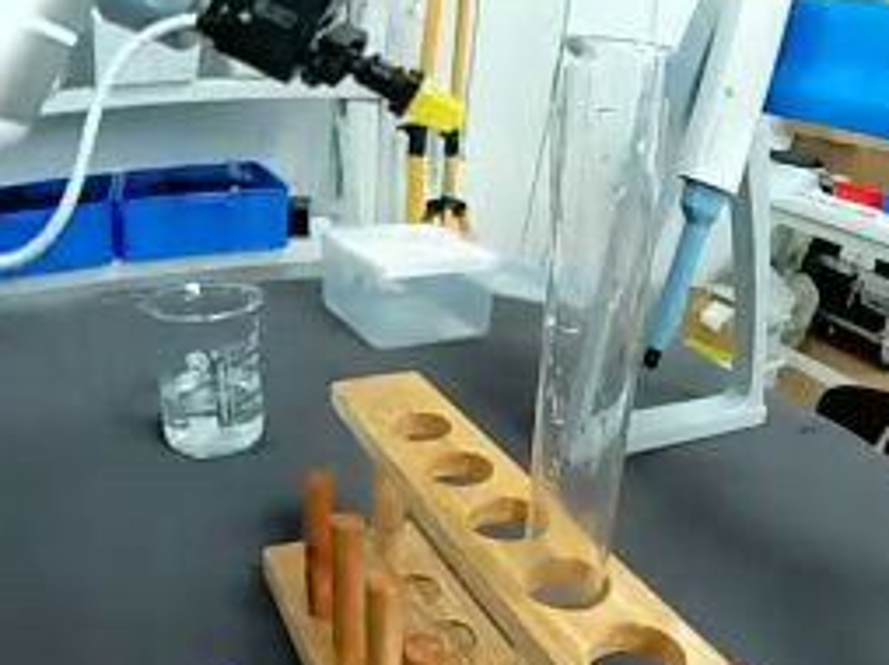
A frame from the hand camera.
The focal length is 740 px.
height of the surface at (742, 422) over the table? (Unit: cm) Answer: roughly 0.0 cm
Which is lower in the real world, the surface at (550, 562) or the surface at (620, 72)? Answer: the surface at (550, 562)
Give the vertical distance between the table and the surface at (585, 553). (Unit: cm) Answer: roughly 9.6 cm
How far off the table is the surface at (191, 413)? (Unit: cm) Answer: roughly 2.6 cm
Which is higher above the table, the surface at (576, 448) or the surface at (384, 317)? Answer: the surface at (576, 448)
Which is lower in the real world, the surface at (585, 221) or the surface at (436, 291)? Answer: the surface at (436, 291)
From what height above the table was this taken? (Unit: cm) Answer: roughly 19.9 cm
